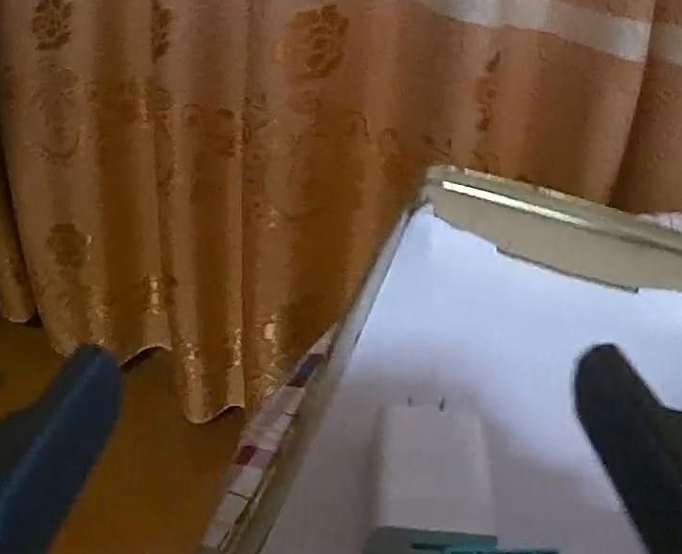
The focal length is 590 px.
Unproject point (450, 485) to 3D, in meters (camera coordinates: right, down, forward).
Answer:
(0.033, 0.066, 0.172)

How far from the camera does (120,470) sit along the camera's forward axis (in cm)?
86.6

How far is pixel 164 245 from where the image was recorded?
73.8 centimetres

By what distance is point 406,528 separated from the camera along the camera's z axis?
0.16 meters

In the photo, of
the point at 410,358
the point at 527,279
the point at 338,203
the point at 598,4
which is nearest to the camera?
the point at 410,358

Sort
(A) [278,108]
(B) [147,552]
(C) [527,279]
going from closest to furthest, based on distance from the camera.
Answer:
(C) [527,279], (A) [278,108], (B) [147,552]

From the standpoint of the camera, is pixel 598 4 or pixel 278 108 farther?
pixel 278 108

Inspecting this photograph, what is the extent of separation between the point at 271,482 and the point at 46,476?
10.6 centimetres

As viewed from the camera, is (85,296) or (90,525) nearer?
(90,525)

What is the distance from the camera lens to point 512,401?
0.24m

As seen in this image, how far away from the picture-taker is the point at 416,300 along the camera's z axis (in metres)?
0.28

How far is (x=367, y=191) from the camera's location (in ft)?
2.20

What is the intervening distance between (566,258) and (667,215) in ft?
0.52

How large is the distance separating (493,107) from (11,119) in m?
0.68

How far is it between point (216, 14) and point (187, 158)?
0.580ft

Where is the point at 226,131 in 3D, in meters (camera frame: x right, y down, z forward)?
(-0.137, -0.170, 0.663)

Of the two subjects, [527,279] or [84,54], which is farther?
[84,54]

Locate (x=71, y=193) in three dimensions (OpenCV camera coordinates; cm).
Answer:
(-40.3, -11.3, 79.6)

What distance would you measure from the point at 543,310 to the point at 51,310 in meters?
0.88

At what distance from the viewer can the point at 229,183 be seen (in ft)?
2.29

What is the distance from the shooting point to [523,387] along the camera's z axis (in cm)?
24.3

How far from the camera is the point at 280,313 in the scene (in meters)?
0.72

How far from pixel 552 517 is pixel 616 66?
38.8 cm
